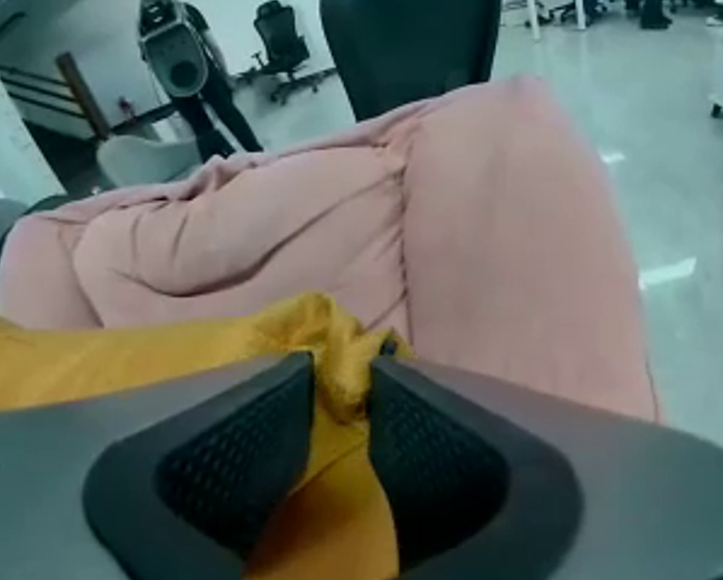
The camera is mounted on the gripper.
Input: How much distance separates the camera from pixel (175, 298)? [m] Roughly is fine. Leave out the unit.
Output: 0.32
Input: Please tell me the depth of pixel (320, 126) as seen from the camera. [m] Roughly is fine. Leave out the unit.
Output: 2.77
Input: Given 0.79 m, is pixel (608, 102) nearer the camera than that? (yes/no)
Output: no
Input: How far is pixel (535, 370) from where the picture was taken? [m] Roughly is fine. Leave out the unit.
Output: 0.21
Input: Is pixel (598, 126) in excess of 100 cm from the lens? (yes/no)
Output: yes
